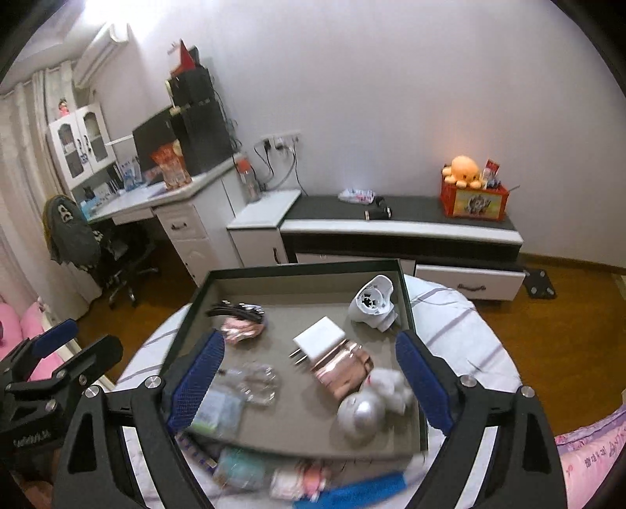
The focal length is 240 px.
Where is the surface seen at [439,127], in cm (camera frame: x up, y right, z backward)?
(69.1, 64.1, -90.1)

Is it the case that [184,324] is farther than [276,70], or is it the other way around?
[276,70]

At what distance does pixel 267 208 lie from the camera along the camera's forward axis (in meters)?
1.274

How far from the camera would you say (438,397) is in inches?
2.59

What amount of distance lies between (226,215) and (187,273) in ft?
2.593

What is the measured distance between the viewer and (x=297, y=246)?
1189 millimetres

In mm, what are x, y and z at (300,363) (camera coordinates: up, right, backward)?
(-110, -9, -268)

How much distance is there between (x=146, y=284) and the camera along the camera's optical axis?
5.657 feet

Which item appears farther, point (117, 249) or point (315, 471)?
point (117, 249)

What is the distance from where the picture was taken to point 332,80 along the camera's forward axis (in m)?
0.903

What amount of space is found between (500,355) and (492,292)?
3.260 feet

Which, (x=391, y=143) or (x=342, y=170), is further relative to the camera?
(x=342, y=170)

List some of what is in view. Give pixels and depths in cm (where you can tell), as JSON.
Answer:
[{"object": "white plug adapter", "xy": [319, 336], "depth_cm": 26.8}, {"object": "silver ball", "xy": [361, 412], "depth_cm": 17.6}, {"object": "white fluffy toy", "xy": [389, 385], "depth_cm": 18.4}, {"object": "blue tube", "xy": [364, 487]}]

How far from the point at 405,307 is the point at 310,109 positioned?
1164mm

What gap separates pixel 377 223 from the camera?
1025 mm

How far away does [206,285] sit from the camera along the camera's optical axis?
34.0 centimetres

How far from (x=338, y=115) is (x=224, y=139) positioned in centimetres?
63.2

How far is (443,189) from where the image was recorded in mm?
1037
